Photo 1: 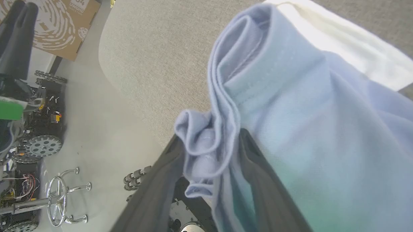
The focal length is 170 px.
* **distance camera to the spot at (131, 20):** 0.29 m
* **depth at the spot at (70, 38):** 1.66 m
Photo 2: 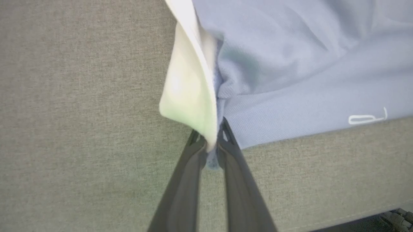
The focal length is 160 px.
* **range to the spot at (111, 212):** 0.12 m
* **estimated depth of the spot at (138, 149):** 0.12 m
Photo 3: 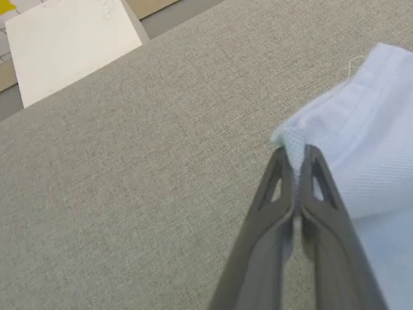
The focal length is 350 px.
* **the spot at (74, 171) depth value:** 0.28 m
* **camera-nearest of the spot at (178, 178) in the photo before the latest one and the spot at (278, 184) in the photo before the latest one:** the spot at (178, 178) in the photo before the latest one
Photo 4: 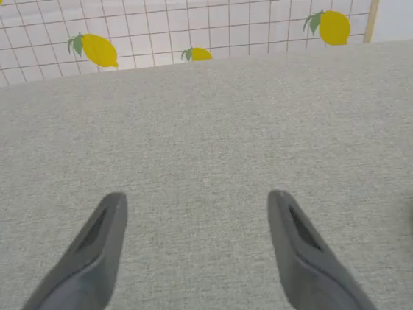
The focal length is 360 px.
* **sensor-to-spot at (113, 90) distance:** 0.38 m
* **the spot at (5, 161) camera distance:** 0.29 m
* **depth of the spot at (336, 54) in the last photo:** 0.41 m
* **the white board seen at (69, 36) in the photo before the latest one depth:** 0.67 m
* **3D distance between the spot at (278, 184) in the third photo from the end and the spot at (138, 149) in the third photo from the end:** 0.12 m
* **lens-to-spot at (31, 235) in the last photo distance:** 0.22 m
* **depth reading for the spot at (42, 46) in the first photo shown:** 1.55 m
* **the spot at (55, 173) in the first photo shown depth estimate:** 1.31 m
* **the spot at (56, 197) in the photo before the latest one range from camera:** 0.28 m
